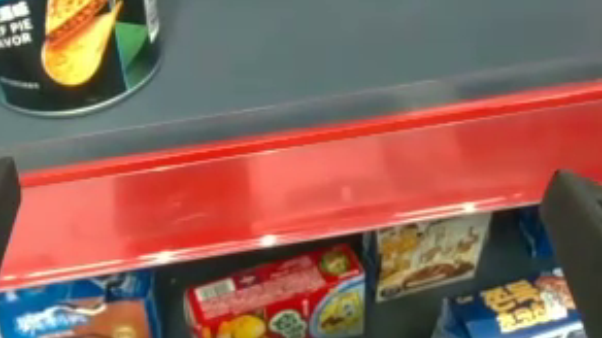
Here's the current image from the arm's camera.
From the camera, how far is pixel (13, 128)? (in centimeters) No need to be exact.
22 centimeters

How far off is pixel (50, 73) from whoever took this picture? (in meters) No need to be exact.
0.21 meters

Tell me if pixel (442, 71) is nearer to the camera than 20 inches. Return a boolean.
True

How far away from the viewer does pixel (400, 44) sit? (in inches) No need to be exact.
10 inches

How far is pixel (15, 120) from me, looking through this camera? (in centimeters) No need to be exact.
22 centimeters

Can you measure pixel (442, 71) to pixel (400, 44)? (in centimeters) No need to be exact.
2 centimeters

